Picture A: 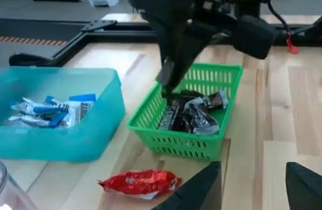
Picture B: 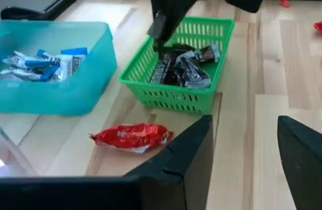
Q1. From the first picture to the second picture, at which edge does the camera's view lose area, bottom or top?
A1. Top.

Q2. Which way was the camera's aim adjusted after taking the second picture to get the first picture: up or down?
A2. Up.

